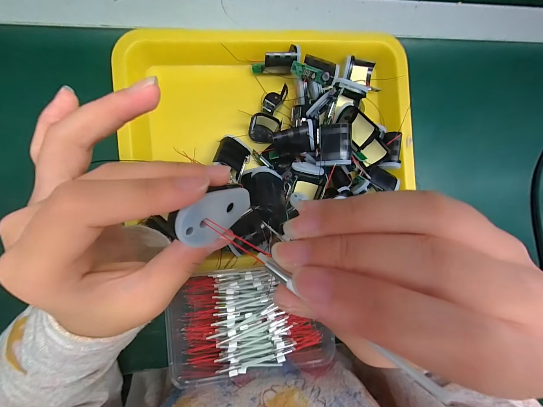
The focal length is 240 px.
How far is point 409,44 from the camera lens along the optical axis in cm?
33.2

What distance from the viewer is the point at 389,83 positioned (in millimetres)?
301

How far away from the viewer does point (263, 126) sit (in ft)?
0.960

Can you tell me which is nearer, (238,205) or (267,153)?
(238,205)

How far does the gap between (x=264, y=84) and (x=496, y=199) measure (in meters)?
0.356

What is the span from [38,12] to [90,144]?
0.319 meters

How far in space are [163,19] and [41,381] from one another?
361 millimetres

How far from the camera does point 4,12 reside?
269 millimetres

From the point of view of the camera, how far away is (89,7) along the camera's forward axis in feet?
0.915

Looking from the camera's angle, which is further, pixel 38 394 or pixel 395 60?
pixel 395 60

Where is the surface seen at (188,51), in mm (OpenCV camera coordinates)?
(-92, -170, 271)

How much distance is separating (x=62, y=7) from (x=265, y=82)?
0.244 metres

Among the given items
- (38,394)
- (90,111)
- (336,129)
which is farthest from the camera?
(336,129)

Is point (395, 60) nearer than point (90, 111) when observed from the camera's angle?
No

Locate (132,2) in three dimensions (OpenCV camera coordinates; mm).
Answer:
(-161, -233, 280)

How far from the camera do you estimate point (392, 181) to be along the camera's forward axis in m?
0.289

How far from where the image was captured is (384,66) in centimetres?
30.1

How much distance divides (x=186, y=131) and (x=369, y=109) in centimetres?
24.1

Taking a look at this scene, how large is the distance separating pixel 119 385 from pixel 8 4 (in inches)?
17.22

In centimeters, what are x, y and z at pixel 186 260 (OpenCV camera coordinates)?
(-3.8, 2.6, 10.9)

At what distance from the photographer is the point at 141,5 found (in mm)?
281

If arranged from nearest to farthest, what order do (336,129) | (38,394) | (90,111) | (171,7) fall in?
(90,111) < (38,394) < (336,129) < (171,7)

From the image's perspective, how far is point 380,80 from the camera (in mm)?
310
